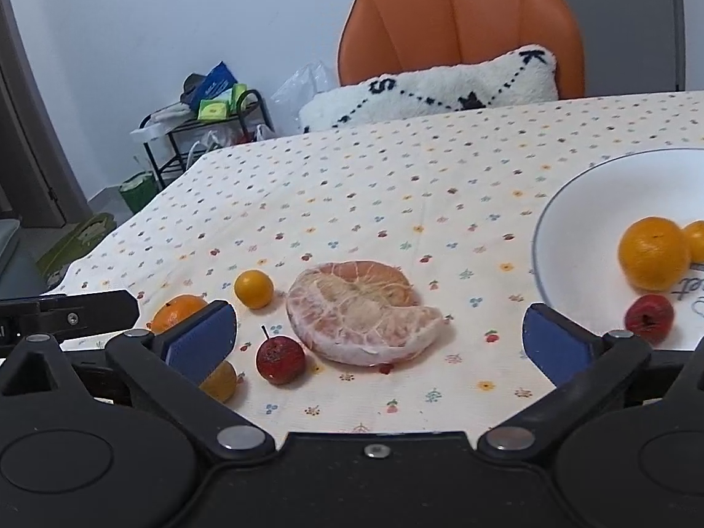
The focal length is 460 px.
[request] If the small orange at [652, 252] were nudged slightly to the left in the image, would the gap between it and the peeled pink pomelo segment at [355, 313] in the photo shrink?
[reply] yes
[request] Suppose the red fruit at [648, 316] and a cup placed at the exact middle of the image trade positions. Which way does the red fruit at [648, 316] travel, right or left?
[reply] left
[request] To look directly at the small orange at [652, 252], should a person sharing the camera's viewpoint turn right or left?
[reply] right
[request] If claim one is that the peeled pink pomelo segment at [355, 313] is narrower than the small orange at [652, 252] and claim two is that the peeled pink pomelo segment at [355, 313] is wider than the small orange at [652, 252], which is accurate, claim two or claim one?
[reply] claim two
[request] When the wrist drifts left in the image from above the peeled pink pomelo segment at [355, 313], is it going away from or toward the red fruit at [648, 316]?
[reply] away from
